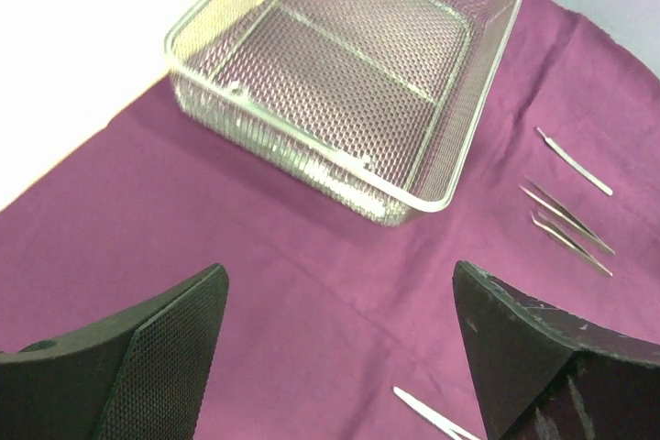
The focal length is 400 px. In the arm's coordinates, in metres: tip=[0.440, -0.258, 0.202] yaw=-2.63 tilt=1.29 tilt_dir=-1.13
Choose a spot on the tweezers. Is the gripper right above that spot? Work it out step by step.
Tweezers: at (405, 398)
Going straight down, the gripper lands at: (280, 334)
Error right in the image ≈ 0.105 m
Error up in the image ≈ -0.045 m
Image right, in the arm's axes = (cos(yaw), sin(yaw)) = (cos(-2.63), sin(-2.63)) = (-0.872, -0.490)
Image up, in the arm's axes = (-sin(yaw), cos(yaw)) = (0.490, -0.872)
Move = error right * image right + error up * image up = 0.105 * (-0.872, -0.490) + (-0.045) * (0.490, -0.872) = (-0.114, -0.012) m
Target = tip + move = (0.440, -0.258) + (-0.114, -0.012) = (0.326, -0.270) m
Distance to move = sqrt((-0.114)^2 + (-0.012)^2) = 0.115 m
Lined up (within 0.02 m)? 0.115 >= 0.02, so no
